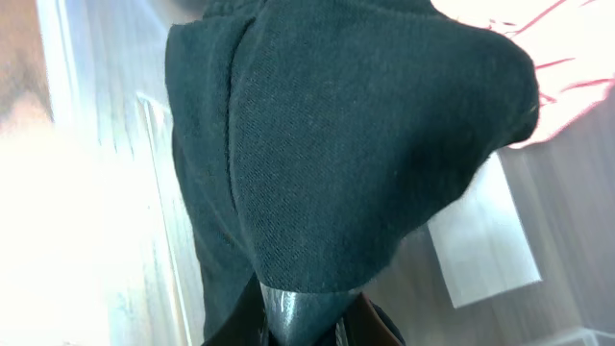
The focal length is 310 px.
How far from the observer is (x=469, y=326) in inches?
8.81

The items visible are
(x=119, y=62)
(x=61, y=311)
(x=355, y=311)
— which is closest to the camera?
(x=355, y=311)

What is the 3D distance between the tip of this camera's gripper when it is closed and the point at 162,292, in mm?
153

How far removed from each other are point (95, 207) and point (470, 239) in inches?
10.49

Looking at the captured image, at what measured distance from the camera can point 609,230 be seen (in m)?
0.196

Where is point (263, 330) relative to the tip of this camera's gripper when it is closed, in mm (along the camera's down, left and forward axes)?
(-5, 7, -37)

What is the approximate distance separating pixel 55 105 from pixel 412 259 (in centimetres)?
27.7

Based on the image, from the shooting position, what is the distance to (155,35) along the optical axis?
0.231m

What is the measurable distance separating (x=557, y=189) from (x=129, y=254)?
303mm

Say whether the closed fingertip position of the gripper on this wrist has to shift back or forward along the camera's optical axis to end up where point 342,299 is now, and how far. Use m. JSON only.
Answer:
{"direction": "back", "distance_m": 0.027}

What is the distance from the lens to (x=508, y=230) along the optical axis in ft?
0.763

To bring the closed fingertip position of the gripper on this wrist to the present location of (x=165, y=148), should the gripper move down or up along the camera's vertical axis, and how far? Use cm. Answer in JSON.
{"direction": "up", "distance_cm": 5.1}

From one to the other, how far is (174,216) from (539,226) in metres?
0.269

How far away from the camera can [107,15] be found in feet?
0.752

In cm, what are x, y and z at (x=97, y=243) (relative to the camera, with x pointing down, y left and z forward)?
(4.8, 13.9, 20.7)

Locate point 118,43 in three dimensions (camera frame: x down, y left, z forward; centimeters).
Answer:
(-9.4, 13.7, 22.7)

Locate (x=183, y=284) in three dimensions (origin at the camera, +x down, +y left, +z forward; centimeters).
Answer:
(7.6, 8.2, 20.8)

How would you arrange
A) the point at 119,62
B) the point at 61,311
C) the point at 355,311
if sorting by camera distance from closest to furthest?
1. the point at 355,311
2. the point at 61,311
3. the point at 119,62

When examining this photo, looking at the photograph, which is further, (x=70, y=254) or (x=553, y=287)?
(x=553, y=287)

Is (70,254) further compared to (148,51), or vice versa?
(148,51)

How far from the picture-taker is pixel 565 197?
8.57 inches

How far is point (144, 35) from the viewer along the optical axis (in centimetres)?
23.0

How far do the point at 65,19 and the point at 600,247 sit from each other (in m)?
0.403

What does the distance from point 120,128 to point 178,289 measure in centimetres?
12.0

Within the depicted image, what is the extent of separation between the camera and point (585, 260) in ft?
0.704

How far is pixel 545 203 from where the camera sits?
0.230m

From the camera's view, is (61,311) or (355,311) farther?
(61,311)
